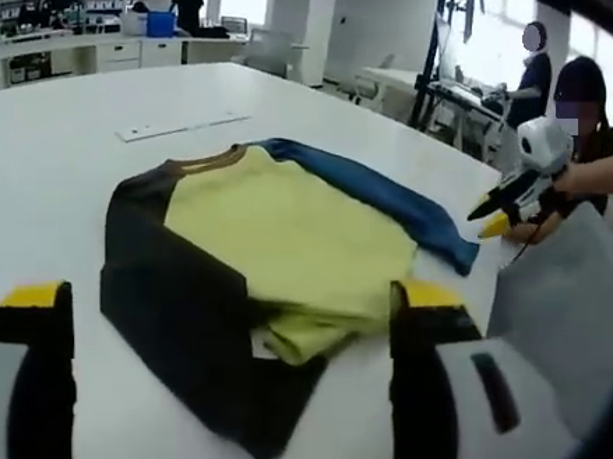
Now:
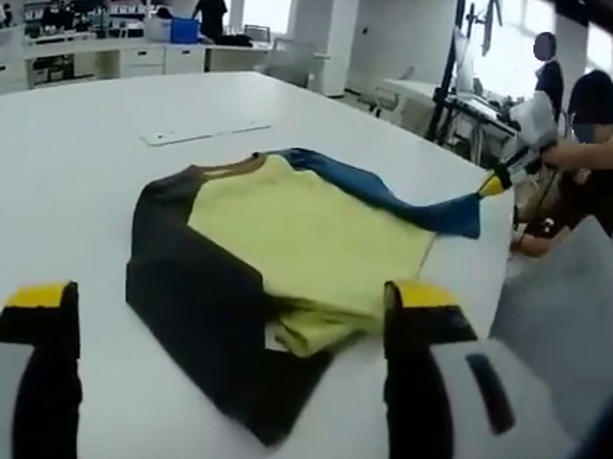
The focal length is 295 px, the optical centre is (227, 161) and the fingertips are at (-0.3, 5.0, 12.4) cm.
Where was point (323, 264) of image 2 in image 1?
[310, 262]
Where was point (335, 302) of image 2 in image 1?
[326, 304]
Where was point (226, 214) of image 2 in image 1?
[205, 211]
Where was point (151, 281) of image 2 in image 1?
[127, 288]
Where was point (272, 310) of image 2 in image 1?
[259, 315]
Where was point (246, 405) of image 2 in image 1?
[237, 421]
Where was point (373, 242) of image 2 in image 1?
[361, 237]
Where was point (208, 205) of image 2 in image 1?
[186, 203]
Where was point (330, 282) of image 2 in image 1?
[319, 283]
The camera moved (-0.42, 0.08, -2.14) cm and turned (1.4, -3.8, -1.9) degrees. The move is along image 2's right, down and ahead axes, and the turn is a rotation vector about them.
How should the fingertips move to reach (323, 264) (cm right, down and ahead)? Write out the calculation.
Same point in image 1: (310, 262)
Lens distortion: too large to triangulate
Depth: about 27.7 cm
Right of the camera: about 9.8 cm
Down from the camera: about 10.5 cm
Offset = (right, down, depth) - fingertips = (9.8, 10.5, 27.7) - (-0.3, 5.0, 12.4) = (10.1, 5.5, 15.3) cm
Between the fingers? no
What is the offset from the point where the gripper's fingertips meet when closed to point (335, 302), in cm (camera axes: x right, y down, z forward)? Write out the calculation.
Same point in image 1: (326, 304)
Lens distortion: large, but it has little effect on this depth
Without the rotation = (326, 304) rotated by (-1.4, 3.8, 1.9) degrees = (345, 320)
Disparity in y = 320 - 302 = 18 px
Pixels from centre = 320 - 161 = 159 px
Depth = (focal length * move down - pixels from centre * move ahead) / disparity = (295 * 0.08 - 159 * (-2.14)) / 18 = (23.6 - (-340.26)) / 18 = 363.86 / 18 = 20.2 cm
Right of the camera: about 8.5 cm
Down from the camera: about 11.0 cm
Offset = (right, down, depth) - fingertips = (8.5, 11.0, 20.2) - (-0.3, 5.0, 12.4) = (8.8, 6.0, 7.8) cm
Between the fingers? no
